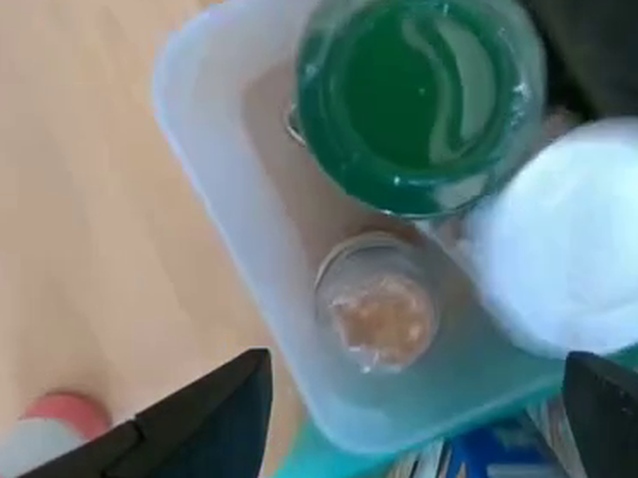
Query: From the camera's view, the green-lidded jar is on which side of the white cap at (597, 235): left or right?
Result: left
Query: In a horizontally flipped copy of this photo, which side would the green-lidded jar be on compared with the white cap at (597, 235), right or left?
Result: right
